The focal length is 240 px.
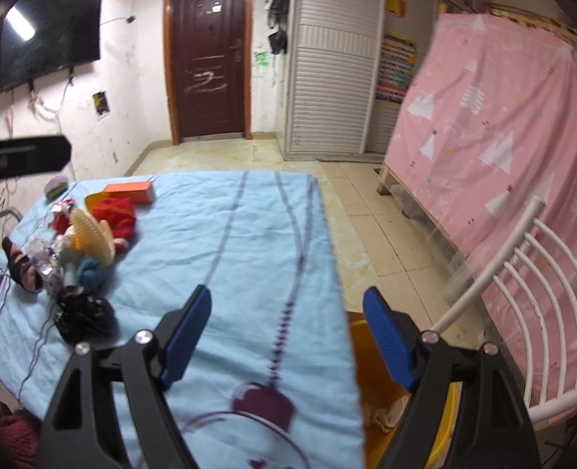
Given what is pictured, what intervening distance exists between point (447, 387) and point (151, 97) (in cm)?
278.2

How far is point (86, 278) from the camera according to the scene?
0.158m

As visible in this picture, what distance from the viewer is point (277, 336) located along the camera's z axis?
17.1 cm

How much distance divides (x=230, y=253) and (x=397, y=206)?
65.56 inches

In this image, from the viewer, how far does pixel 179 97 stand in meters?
1.984

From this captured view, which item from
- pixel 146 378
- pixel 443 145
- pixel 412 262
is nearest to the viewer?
pixel 146 378

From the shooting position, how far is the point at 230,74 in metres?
1.957

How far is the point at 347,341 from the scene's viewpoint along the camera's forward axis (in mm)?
174

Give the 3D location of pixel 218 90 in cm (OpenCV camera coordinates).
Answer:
(-72.8, -149.9, 204.3)

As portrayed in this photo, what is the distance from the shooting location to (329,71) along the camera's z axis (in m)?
1.529

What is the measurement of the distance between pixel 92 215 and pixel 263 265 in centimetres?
23.0

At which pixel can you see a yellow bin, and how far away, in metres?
[390,392], 0.343 metres

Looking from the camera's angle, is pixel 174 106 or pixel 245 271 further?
pixel 174 106

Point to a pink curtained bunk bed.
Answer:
(512, 143)

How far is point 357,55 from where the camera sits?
144.5 centimetres

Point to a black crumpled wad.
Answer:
[84,315]

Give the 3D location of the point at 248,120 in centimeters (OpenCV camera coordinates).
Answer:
(-43.0, -121.8, 228.8)

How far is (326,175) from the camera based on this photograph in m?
1.892

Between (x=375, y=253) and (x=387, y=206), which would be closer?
(x=375, y=253)

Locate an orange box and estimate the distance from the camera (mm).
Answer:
[130,189], 270 mm

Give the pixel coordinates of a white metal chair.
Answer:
(512, 289)

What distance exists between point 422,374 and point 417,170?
148.4 centimetres

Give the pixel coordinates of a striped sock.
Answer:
(19, 266)
